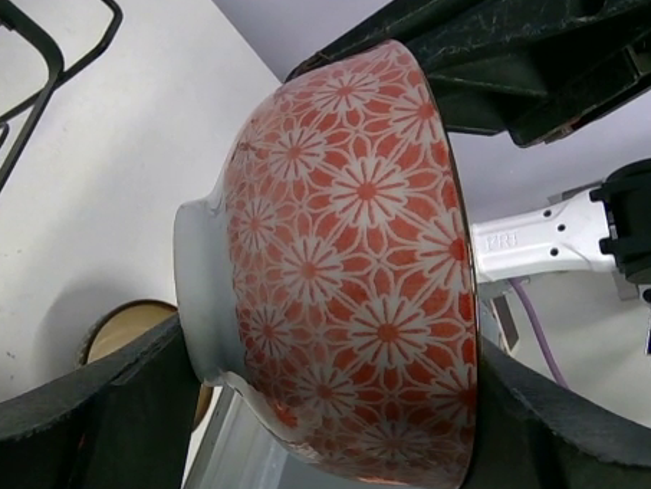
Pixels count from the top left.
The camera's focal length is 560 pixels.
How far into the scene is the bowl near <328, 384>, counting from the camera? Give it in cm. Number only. 11.0
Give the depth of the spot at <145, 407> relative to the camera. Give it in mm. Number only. 105
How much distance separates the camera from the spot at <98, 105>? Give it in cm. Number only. 51.2
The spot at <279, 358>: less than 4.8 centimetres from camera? no
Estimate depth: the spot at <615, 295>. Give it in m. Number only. 1.038
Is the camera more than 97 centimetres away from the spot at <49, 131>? no
